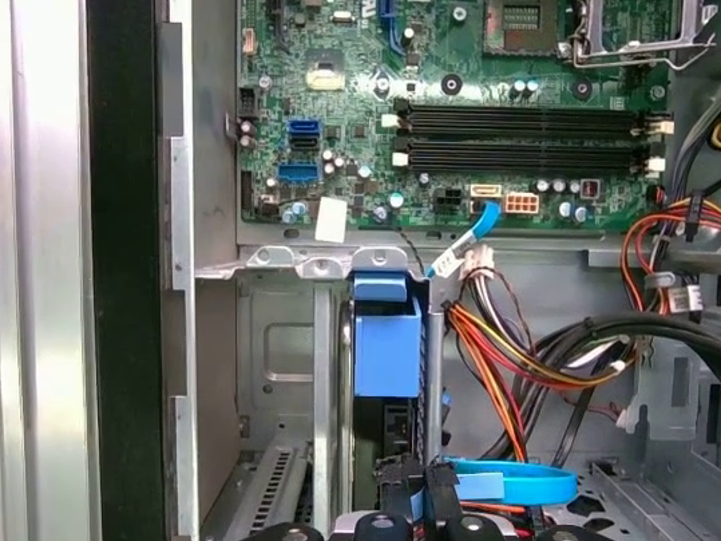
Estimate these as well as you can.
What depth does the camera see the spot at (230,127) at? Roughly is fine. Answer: 11in
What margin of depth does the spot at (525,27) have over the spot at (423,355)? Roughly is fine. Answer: 5in
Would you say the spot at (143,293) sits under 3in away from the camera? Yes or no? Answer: No
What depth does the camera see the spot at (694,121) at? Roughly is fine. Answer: 12in
